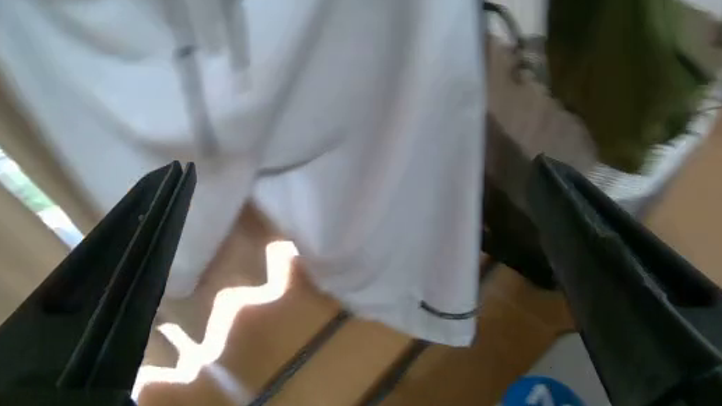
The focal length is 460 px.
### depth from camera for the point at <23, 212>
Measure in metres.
The point at <23, 212> has a depth from the camera of 0.550 metres.

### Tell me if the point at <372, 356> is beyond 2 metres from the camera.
No

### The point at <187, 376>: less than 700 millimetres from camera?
No

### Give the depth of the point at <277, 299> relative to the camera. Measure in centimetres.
The point at <277, 299> is at a depth of 99.7 centimetres.

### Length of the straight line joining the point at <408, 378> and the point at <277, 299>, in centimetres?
The real-world distance between the point at <408, 378> and the point at <277, 299> is approximately 32.7 centimetres.

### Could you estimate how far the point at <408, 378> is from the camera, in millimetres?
Looking through the camera, the point at <408, 378> is about 872 millimetres away.

